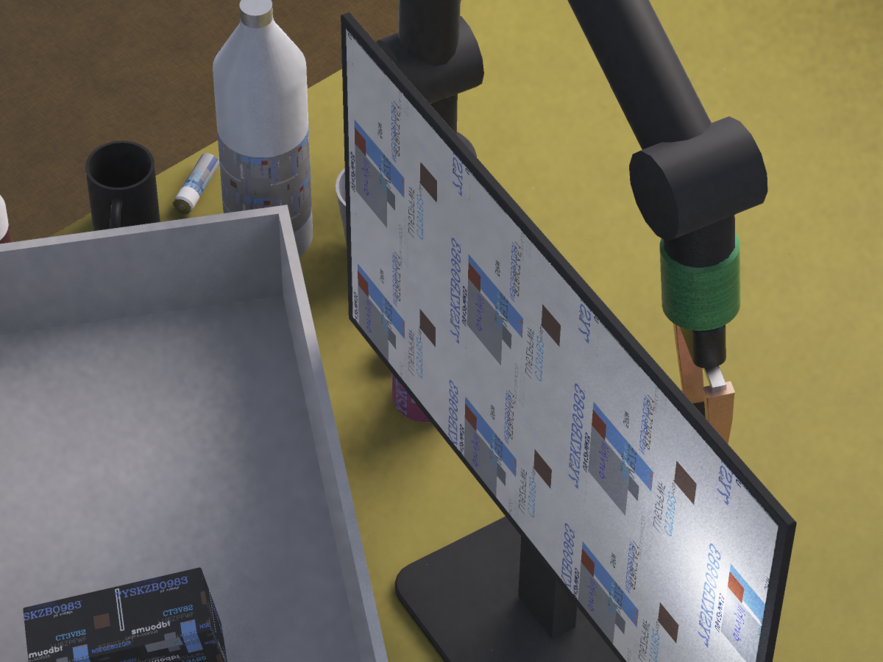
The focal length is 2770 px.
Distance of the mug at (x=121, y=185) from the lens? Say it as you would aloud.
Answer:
Two hundred seventy-nine centimetres.
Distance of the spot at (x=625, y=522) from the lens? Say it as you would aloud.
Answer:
Two hundred eighteen centimetres.
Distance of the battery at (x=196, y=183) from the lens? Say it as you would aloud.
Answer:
Two hundred eighty centimetres.
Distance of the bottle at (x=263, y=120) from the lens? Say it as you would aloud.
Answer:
Two hundred sixty centimetres.
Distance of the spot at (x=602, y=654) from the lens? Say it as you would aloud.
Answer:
Two hundred forty-four centimetres.
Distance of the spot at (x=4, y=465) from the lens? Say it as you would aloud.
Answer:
Two hundred fifty-nine centimetres.
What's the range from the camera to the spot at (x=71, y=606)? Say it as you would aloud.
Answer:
Two hundred thirty-six centimetres.
